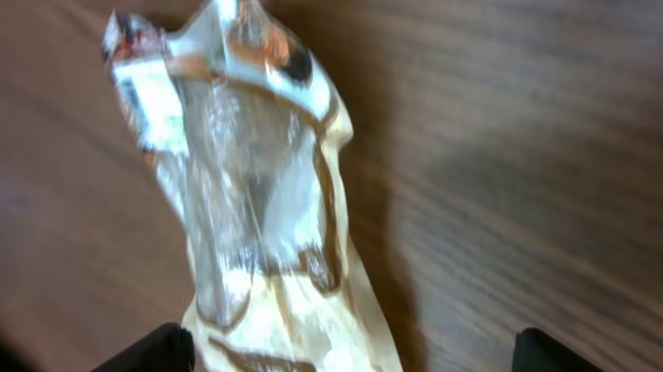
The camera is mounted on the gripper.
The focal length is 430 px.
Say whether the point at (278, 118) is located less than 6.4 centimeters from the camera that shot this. No.
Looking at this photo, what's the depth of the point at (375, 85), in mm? 175 millimeters.
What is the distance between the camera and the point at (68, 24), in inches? 10.1 inches.
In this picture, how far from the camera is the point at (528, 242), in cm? 16.3 centimeters.
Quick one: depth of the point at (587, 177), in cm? 14.6 centimeters.
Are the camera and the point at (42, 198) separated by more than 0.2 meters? Yes.
